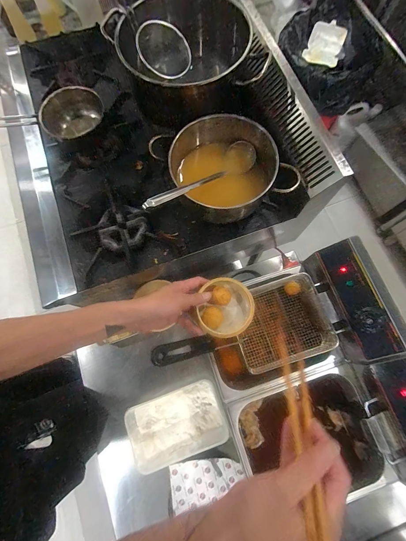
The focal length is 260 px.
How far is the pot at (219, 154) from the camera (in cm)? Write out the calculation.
Endpoints: (146, 202), (302, 180)
Real size ≈ 39.3 cm
Size in the image = √((302 - 146)² + (202 - 180)²) = 158 px
Distance from the camera = focal length × real size / size in the image = 260 × 39.3 / 158 = 64.7 cm
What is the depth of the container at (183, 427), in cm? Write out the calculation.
Endpoints: (130, 445), (222, 408)
Real size ≈ 28.0 cm
Size in the image = √((222 - 130)² + (445 - 408)²) = 99 px
Distance from the camera = focal length × real size / size in the image = 260 × 28.0 / 99 = 73.5 cm
